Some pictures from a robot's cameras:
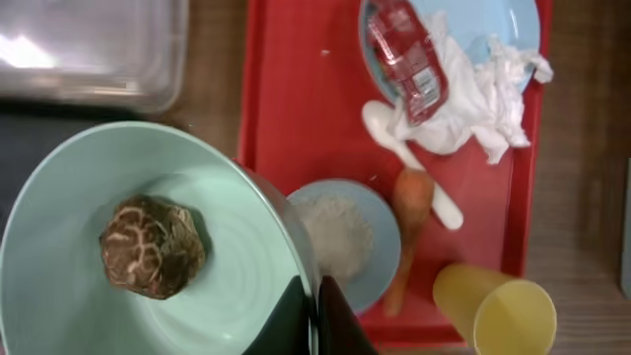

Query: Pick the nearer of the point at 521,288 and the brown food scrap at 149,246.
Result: The brown food scrap at 149,246 is nearer the lens.
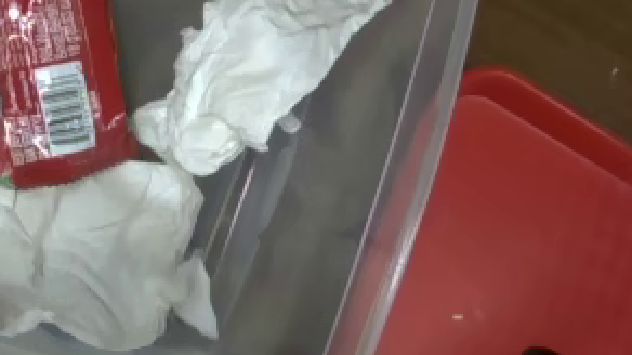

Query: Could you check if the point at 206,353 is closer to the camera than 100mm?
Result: no
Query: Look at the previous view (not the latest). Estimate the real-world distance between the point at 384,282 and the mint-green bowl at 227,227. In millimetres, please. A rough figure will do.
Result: They're about 190mm apart.
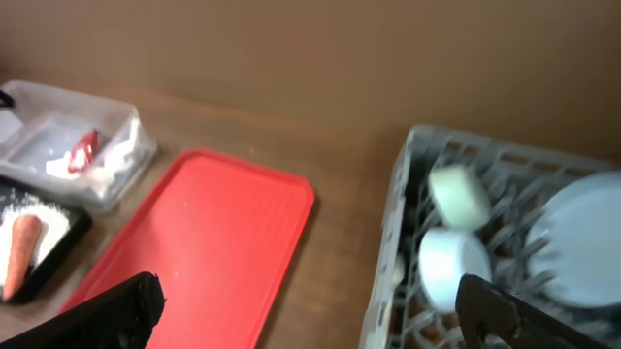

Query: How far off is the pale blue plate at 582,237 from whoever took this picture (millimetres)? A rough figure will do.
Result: 459mm from the camera.
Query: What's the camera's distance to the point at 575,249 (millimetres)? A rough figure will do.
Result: The point at 575,249 sits about 461mm away.
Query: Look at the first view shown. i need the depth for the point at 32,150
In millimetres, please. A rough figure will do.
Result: Close to 274mm.
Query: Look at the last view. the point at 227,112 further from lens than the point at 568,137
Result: yes
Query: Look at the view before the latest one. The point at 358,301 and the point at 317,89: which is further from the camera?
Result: The point at 317,89, by depth.
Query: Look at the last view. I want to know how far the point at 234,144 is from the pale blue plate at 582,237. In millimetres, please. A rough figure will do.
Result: ~627mm
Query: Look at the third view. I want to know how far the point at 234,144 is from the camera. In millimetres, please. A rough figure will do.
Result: About 684mm.
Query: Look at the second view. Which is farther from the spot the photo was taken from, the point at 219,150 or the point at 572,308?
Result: The point at 572,308.
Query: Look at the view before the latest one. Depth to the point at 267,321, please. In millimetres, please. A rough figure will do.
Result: That's 285mm.
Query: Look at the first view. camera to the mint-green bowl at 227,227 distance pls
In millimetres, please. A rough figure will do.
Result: That's 136mm.
